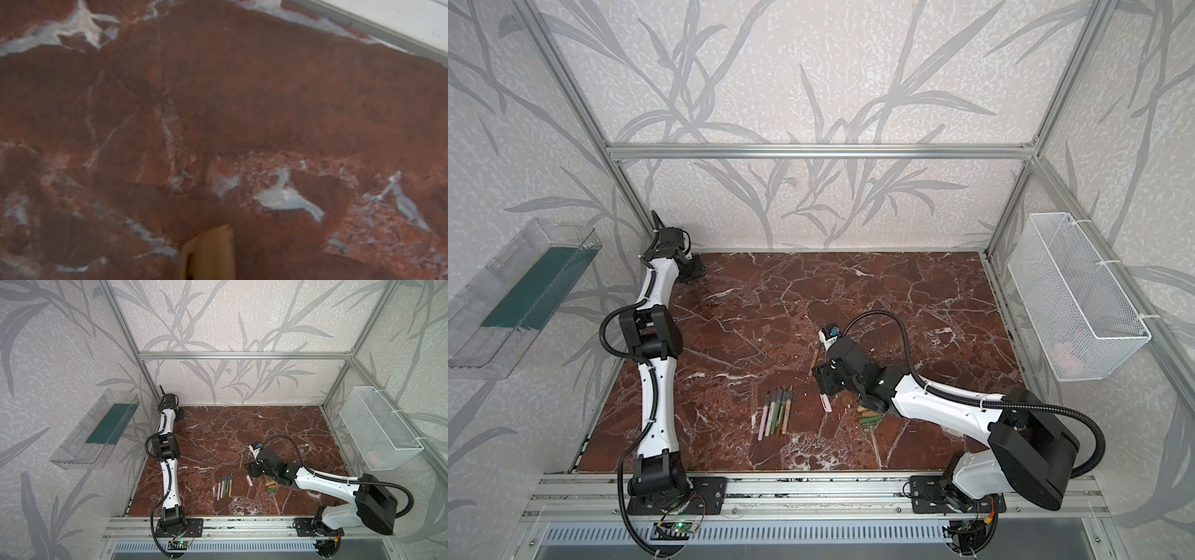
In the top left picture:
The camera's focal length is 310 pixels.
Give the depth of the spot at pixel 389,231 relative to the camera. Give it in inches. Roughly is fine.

4 inches

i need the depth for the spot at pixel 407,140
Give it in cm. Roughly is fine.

11 centimetres

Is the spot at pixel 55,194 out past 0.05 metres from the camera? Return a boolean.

true

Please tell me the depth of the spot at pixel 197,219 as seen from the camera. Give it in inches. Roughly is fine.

4 inches

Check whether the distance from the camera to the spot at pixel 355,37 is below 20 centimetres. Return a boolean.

true

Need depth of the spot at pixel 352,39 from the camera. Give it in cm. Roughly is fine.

12 centimetres

